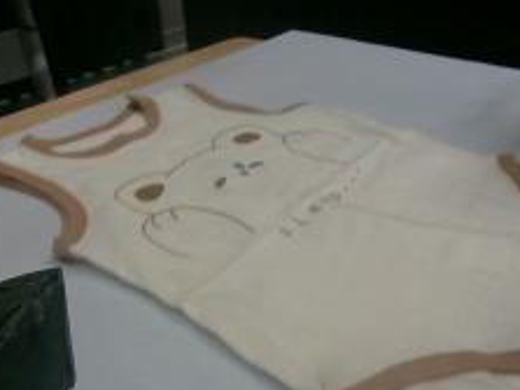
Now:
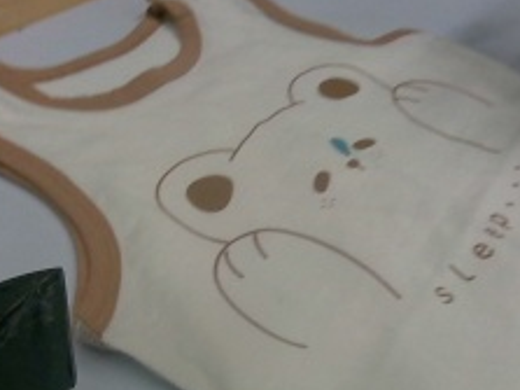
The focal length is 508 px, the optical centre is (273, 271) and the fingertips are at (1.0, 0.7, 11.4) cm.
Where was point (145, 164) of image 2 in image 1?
[112, 181]
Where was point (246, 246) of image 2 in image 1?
[165, 214]
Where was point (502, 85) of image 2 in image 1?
[360, 129]
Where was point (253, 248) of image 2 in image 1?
[169, 215]
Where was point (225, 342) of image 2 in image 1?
[142, 254]
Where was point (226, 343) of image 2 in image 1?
[142, 255]
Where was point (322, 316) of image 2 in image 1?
[204, 242]
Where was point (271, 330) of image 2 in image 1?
[171, 249]
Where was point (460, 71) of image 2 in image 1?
[333, 123]
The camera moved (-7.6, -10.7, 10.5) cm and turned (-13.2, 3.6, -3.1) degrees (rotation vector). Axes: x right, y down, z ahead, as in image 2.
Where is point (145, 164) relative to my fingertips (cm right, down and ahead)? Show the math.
In image 1: (112, 181)
Lens distortion: small
With the camera's turn undone = (112, 181) rotated by (13.2, -3.6, 3.1) degrees = (71, 38)
Shift in y = 38 − 164 = -126 px
Pixels from centre = 38 − 271 = -233 px
Depth = (focal length × move down − pixels from centre × move ahead) ÷ shift = (508 × (-10.7) − (-233) × 10.5) ÷ (-126) = (-5435.6 − (-2446.5)) ÷ (-126) = -2989.1 ÷ (-126) = 23.7 cm
Right of the camera = (x − centre x) × depth ÷ focal length = (145 − 273) × 23.7 ÷ 508 = -6.0 cm
Down from the camera = (y − centre y) × depth ÷ focal length = (164 − 271) × 23.7 ÷ 508 = -5.0 cm
From the fingertips = (right, down, depth) − fingertips = (-6.0, -5.0, 23.7) − (1.0, 0.7, 11.4) = (-7.0, -5.7, 12.3) cm
Between the fingers? no
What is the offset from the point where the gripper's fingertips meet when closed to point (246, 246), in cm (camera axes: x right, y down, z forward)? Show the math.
In image 1: (165, 214)
Lens distortion: small
With the camera's turn undone = (165, 214) rotated by (13.2, -3.6, 3.1) degrees = (131, 81)
Shift in y = 81 − 246 = -165 px
Pixels from centre = 81 − 271 = -190 px
Depth = (focal length × move down − pixels from centre × move ahead) ÷ shift = (508 × (-10.7) − (-190) × 10.5) ÷ (-165) = (-5435.6 − (-1995)) ÷ (-165) = -3440.6 ÷ (-165) = 20.9 cm
Right of the camera = (x − centre x) × depth ÷ focal length = (246 − 273) × 20.9 ÷ 508 = -1.1 cm
Down from the camera = (y − centre y) × depth ÷ focal length = (246 − 271) × 20.9 ÷ 508 = -1.0 cm
From the fingertips = (right, down, depth) − fingertips = (-1.1, -1.0, 20.9) − (1.0, 0.7, 11.4) = (-2.1, -1.7, 9.5) cm
Between the fingers? no
